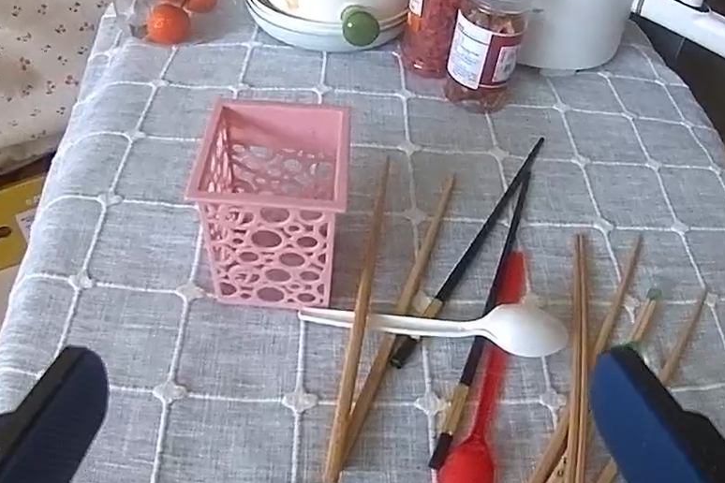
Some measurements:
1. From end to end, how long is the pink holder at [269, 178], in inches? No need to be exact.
Approx. 5in.
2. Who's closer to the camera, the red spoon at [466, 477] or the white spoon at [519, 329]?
The red spoon.
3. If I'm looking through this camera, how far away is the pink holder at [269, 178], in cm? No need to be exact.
Approx. 35cm.
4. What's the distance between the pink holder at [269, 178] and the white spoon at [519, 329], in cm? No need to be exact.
Approx. 17cm.
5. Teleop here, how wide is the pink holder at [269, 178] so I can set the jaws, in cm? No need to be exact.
Approx. 7cm.
